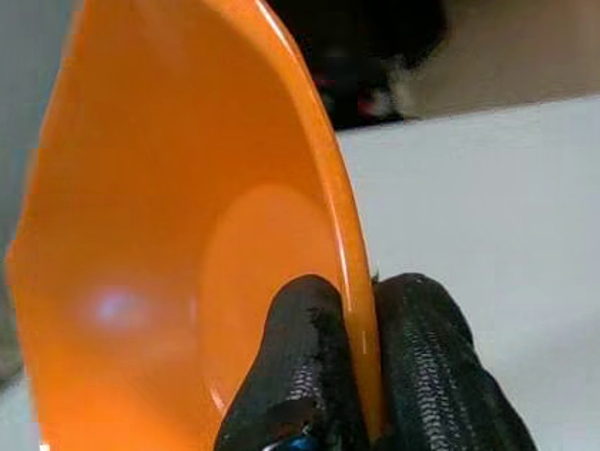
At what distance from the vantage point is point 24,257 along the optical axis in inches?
8.40

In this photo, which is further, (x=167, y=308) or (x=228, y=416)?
(x=167, y=308)

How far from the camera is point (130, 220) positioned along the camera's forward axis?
0.20 meters

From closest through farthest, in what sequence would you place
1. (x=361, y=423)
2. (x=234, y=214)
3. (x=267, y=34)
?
(x=361, y=423), (x=267, y=34), (x=234, y=214)

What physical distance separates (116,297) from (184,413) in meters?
0.05

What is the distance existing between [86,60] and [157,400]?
11.6 centimetres

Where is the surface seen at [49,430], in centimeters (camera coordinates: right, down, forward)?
(-8.9, 7.3, 20.3)

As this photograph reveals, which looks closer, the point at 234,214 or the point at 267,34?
the point at 267,34

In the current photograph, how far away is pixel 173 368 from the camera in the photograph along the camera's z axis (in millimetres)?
205

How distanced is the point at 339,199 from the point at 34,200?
157 mm

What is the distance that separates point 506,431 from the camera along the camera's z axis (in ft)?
0.20

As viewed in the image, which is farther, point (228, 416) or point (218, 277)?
point (218, 277)

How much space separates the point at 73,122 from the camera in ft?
0.60

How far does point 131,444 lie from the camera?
0.657ft

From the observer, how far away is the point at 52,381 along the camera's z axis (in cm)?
21.0

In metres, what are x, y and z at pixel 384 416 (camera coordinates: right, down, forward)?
(0.010, 0.024, 0.071)

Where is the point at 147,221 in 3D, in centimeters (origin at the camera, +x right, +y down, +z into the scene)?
(-5.1, -0.1, 19.5)

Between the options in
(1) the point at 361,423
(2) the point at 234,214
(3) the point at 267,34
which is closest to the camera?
(1) the point at 361,423

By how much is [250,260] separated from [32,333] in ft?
0.33

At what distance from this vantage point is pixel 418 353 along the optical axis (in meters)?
0.07

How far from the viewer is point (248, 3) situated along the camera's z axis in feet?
0.32
